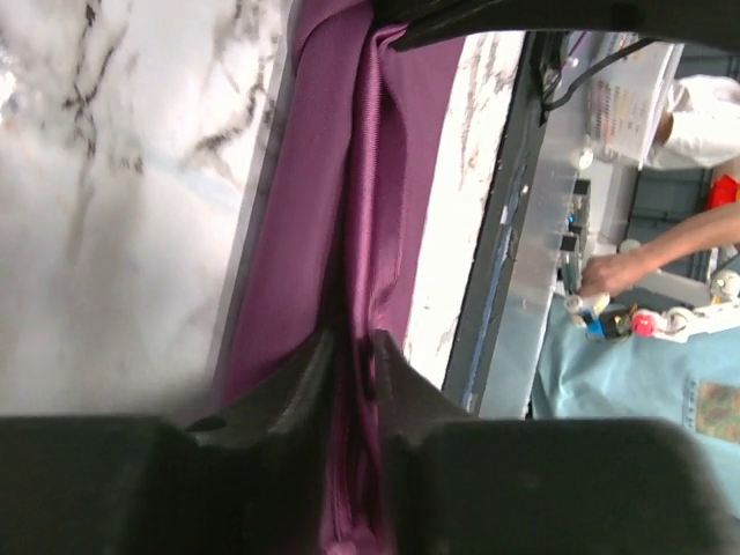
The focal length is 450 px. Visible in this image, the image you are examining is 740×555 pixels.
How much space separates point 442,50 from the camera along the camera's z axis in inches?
7.72

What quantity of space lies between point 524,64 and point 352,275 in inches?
11.52

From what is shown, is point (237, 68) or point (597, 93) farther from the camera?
point (597, 93)

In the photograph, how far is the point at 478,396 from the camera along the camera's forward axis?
41.6 centimetres

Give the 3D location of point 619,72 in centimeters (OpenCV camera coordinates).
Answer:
(37.7, -32.2, 68.6)

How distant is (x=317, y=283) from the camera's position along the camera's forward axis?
0.135m

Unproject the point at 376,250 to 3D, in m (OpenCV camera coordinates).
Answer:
(0.001, -0.011, 0.155)

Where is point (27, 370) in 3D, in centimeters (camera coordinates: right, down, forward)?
(-6.1, 1.5, 7.9)

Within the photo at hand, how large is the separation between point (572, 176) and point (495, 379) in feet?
1.499

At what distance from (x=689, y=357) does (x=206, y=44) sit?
1.184 meters

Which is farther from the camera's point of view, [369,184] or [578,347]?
[578,347]

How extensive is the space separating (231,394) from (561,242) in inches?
31.02

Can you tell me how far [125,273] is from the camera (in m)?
0.091

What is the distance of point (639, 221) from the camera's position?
215.3 cm

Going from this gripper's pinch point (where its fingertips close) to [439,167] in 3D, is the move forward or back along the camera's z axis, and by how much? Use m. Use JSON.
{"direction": "forward", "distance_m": 0.085}

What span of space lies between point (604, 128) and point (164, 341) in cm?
89.1

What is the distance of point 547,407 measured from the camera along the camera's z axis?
1.002 metres

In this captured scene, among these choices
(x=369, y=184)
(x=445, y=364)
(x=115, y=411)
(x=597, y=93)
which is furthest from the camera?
(x=597, y=93)

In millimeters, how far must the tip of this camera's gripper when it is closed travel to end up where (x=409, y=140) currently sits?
85

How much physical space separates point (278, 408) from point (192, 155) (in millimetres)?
59

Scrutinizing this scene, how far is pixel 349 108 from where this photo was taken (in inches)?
5.35

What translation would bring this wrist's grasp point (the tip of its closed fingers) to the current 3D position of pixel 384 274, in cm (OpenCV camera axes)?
(1.0, -2.2, 1.0)

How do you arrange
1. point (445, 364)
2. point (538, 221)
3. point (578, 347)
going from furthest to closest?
point (578, 347) → point (538, 221) → point (445, 364)

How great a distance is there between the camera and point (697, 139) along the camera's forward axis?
4.523ft

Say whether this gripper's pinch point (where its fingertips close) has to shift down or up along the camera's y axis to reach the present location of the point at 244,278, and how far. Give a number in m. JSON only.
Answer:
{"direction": "up", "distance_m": 0.020}

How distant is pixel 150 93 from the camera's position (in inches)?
3.51

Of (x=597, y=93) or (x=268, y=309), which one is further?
(x=597, y=93)
